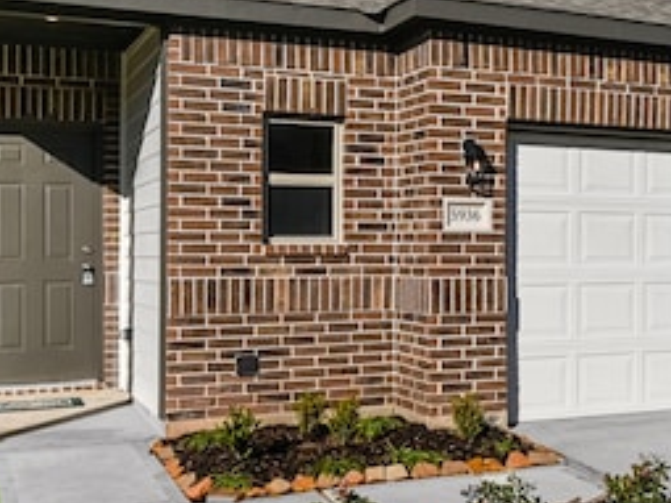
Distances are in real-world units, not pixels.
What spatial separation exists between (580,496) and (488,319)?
2071mm

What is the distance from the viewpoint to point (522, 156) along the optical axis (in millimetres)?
8191

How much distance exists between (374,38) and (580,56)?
165 centimetres

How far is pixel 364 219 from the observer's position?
27.9 feet

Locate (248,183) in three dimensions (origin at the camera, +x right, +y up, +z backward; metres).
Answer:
(-0.63, 0.52, -8.20)

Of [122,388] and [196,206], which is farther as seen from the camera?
[122,388]

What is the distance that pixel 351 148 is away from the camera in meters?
8.46

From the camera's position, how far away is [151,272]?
346 inches

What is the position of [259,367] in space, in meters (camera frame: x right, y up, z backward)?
(-0.54, -0.85, -8.28)

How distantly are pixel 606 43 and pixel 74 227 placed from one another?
209 inches

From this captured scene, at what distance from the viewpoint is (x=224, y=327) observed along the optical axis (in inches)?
323

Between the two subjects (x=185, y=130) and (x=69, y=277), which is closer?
(x=185, y=130)

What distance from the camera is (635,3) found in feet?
28.4

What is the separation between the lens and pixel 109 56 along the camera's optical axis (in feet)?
34.0

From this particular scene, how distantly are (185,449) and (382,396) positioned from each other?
1.84 meters

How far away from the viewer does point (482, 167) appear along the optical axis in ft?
26.1

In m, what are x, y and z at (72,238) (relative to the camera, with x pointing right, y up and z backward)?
(-2.42, 0.15, -10.58)

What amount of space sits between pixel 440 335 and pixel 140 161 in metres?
3.13

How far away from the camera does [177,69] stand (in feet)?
26.4

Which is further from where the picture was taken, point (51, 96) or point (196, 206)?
point (51, 96)

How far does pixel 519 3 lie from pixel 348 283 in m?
2.55
